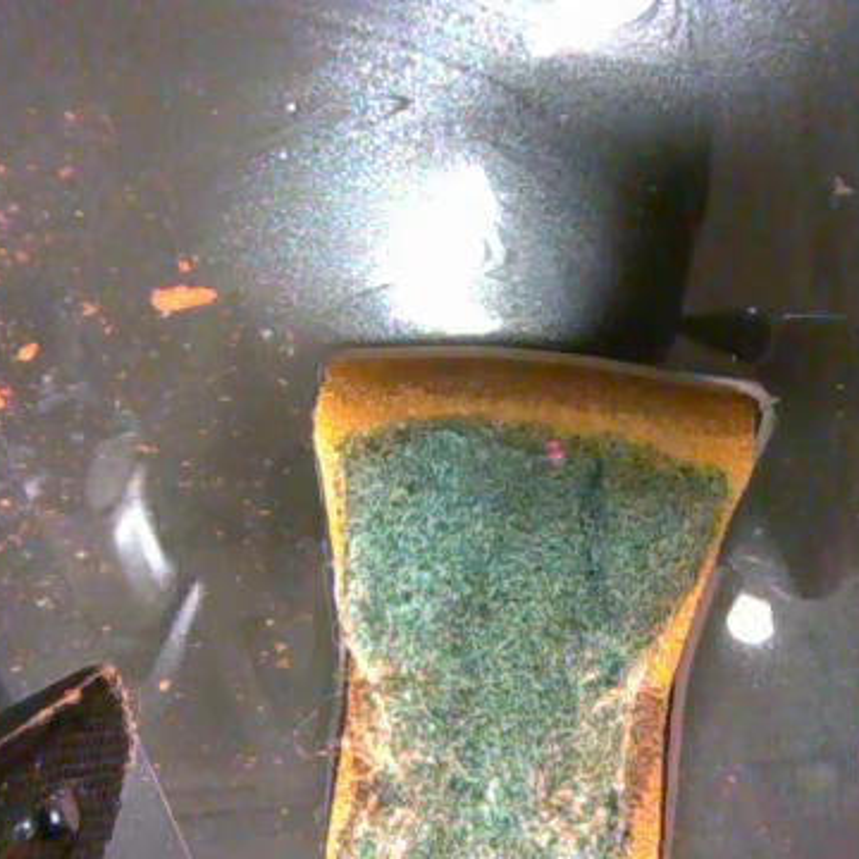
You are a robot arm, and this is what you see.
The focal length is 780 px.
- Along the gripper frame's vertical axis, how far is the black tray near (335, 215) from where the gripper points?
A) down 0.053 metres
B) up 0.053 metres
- B
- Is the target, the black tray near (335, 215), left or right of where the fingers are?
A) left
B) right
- A
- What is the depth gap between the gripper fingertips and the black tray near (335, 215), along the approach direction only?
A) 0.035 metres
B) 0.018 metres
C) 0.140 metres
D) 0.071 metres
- A
